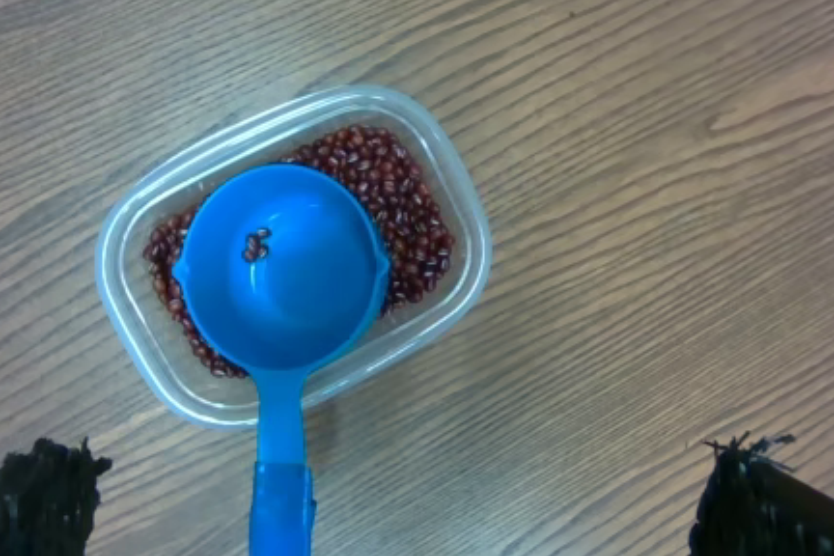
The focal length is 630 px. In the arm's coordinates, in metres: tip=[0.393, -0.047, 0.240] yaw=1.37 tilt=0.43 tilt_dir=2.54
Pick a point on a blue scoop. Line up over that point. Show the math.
Blue scoop: pixel (284, 305)
Going straight down, the gripper lands at: (333, 318)
Offset right in the picture ≈ -0.021 m
Offset up in the picture ≈ 0.004 m
Picture right, in the arm's axes = (cos(yaw), sin(yaw)) = (cos(1.37), sin(1.37)) = (0.199, 0.980)
Picture up, in the arm's axes = (-sin(yaw), cos(yaw)) = (-0.980, 0.199)
Move = offset right · picture right + offset up · picture up = -0.021 · (0.199, 0.980) + 0.004 · (-0.980, 0.199) = (-0.008, -0.020) m
Target = tip + move = (0.393, -0.047) + (-0.008, -0.020) = (0.385, -0.067) m
Distance to move = √((-0.008)² + (-0.020)²) = 0.022 m
Lined up before the move (within 0.02 m)? 0.022 ≥ 0.02, so no
